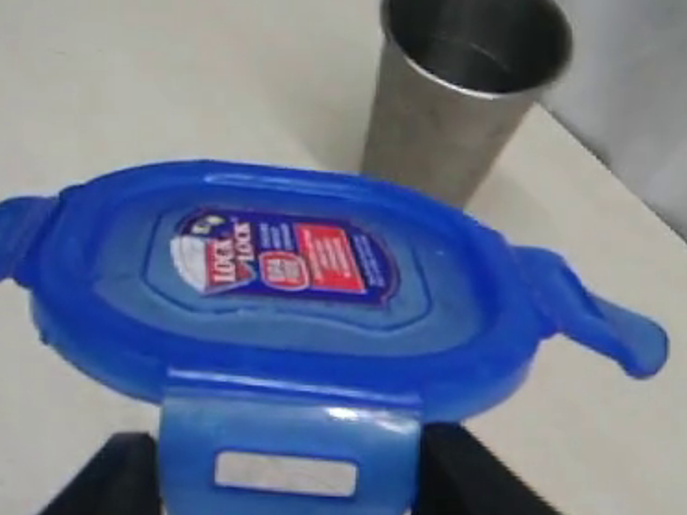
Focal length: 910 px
Query: Which of these is closer to the viewer: point x=41, y=12 or point x=334, y=499?
Result: Going with point x=334, y=499.
Query: farther from camera: point x=32, y=401 or point x=139, y=312?
Result: The more distant is point x=32, y=401.
Query: In three-dimensional space, how far apart are point x=32, y=401 and point x=139, y=312?
Result: 0.313 m
Query: Work out how far point x=373, y=338 is from the camera's viewpoint.
Result: Close to 0.119 m.
Query: Distance, point x=52, y=78 to point x=373, y=338?
Result: Best guess: 0.430 m.
Query: Is point x=52, y=78 more than 0.2 m from where the picture was taken? (Y/N)
Result: Y
Query: If I'm looking through this camera, how far away is point x=69, y=13?
Result: Somewhere near 0.528 m.
